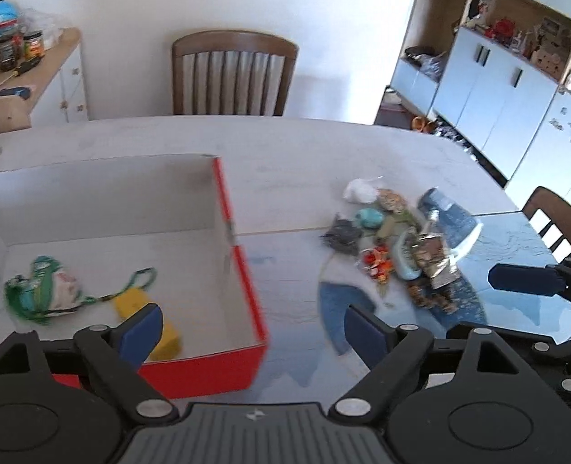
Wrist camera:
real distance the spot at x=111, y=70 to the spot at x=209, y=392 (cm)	118.2
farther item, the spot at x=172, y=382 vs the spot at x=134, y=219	spot at x=134, y=219
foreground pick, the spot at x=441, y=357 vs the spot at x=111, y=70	spot at x=441, y=357
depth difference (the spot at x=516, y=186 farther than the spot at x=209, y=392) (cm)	168.7
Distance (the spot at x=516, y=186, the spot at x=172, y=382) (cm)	247.1
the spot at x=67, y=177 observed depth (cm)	29.8
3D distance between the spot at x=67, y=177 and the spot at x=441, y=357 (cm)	35.7
